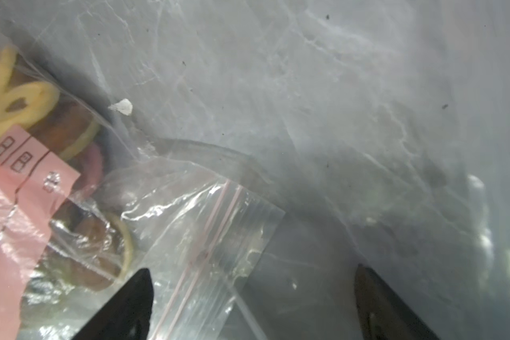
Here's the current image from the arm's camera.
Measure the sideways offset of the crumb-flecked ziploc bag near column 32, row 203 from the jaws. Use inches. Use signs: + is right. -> -3.1
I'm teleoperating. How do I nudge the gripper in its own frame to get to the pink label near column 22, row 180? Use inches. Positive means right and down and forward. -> (-3.3, -1.2, 0.6)
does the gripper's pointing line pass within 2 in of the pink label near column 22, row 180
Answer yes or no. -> No
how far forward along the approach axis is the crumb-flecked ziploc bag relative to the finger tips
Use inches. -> 0.5
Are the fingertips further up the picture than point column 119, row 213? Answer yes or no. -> No
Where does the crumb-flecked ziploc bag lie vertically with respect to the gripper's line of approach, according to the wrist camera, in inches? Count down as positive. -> -0.9
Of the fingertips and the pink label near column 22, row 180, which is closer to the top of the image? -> The pink label near column 22, row 180
